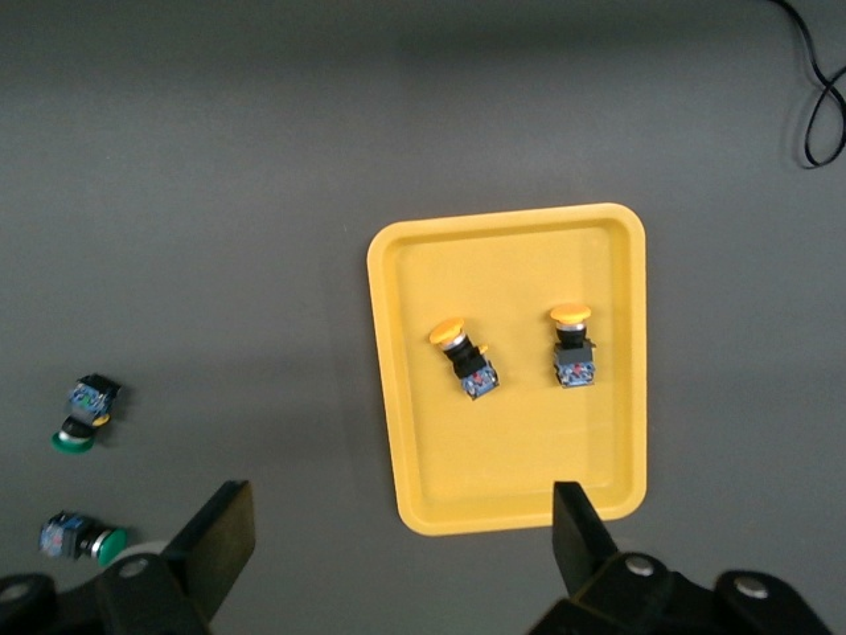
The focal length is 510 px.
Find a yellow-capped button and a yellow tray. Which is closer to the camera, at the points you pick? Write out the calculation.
Yellow-capped button: pixel (565, 314), depth ≈ 50.6 cm
Yellow tray: pixel (477, 463), depth ≈ 56.7 cm
Depths: 50.6 < 56.7
Closer to the camera: yellow-capped button
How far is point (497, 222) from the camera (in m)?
0.487
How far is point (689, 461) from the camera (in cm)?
56.8
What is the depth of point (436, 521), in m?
0.557
